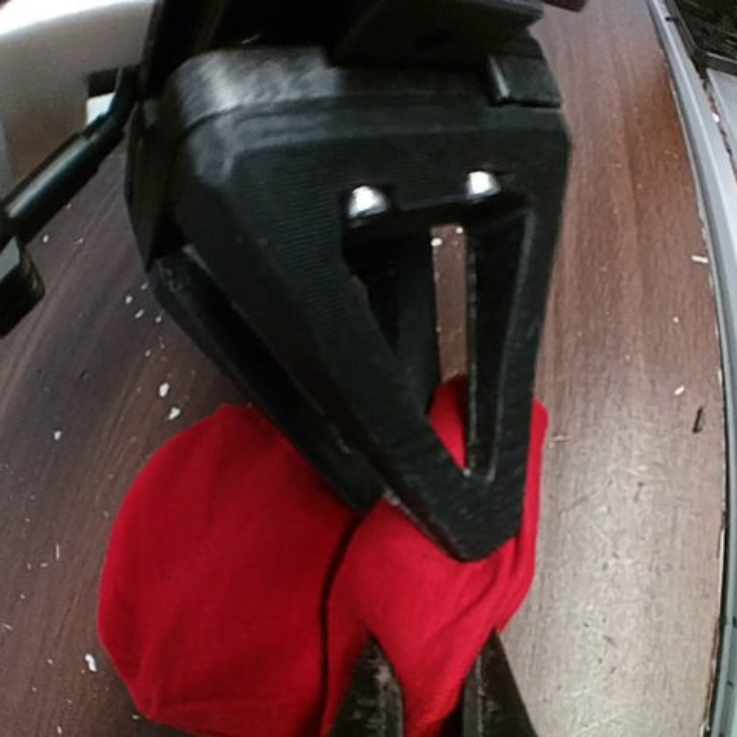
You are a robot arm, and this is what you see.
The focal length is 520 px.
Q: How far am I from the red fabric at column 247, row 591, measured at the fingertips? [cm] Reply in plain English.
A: The gap from the gripper tips to the red fabric at column 247, row 591 is around 4 cm.
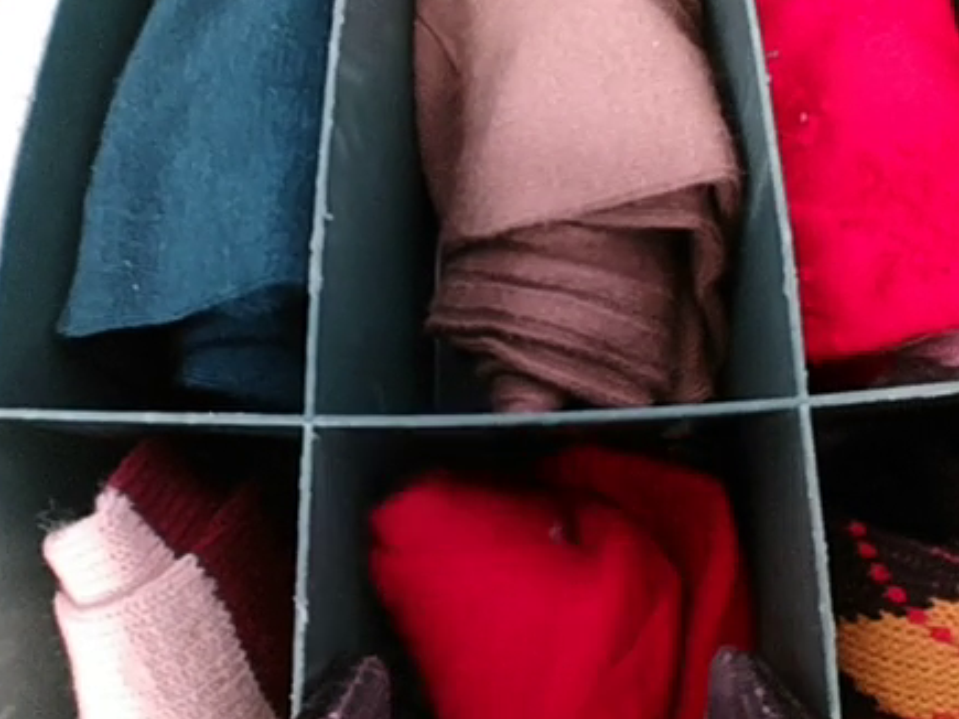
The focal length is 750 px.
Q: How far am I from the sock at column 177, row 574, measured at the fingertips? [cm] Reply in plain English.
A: The gap from the gripper tips to the sock at column 177, row 574 is around 5 cm.
